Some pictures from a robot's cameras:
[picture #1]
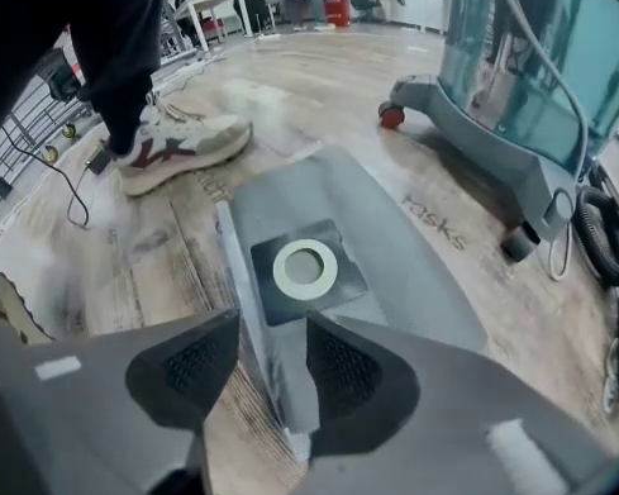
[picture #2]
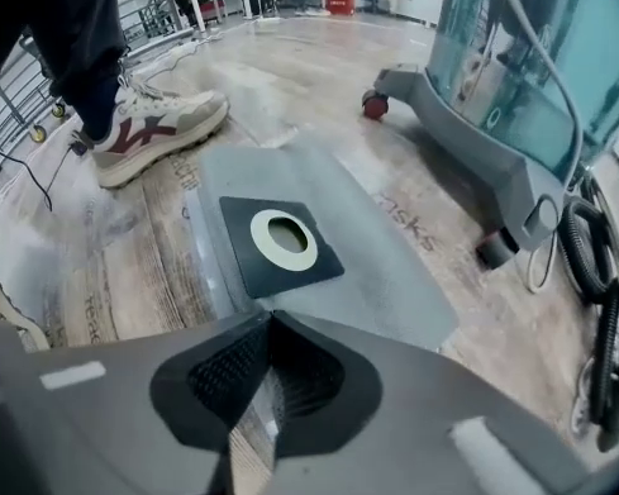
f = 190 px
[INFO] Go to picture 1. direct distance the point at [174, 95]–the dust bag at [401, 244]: 104.6 cm.
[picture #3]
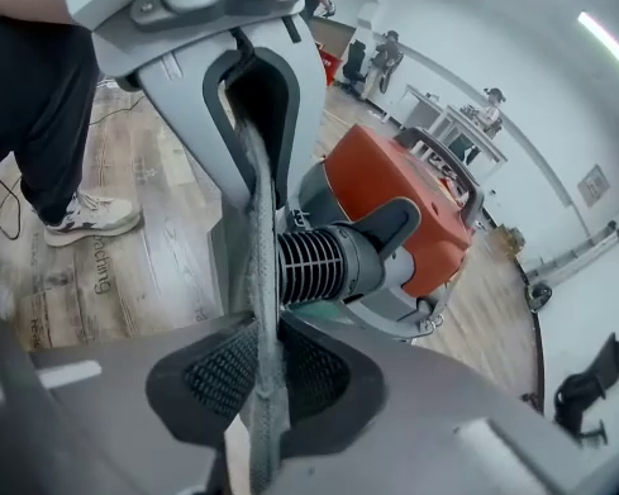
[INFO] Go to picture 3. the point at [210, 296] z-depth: 43.5 cm.
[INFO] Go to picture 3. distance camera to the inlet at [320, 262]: 12.7 cm.
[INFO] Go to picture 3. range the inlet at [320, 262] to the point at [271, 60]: 12.3 cm.
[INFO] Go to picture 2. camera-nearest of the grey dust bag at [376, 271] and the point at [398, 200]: The grey dust bag at [376, 271].
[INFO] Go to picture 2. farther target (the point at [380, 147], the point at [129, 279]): The point at [380, 147].
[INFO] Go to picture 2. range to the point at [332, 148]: 27.6 cm.
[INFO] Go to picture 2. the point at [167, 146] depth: 24.1 cm.
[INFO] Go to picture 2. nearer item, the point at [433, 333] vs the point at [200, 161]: The point at [433, 333].
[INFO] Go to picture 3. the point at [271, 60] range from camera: 7.0 cm.
